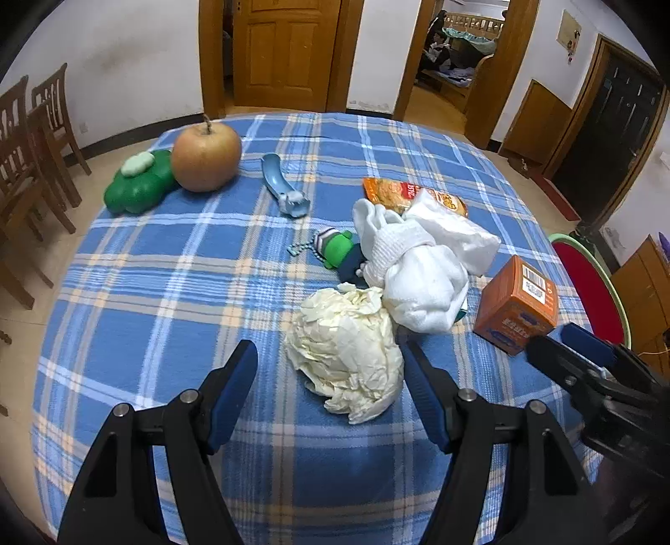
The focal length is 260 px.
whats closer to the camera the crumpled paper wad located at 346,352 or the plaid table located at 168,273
crumpled paper wad
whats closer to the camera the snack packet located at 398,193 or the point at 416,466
point at 416,466
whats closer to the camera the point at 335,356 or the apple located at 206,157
point at 335,356
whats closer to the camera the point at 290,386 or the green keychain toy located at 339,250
point at 290,386
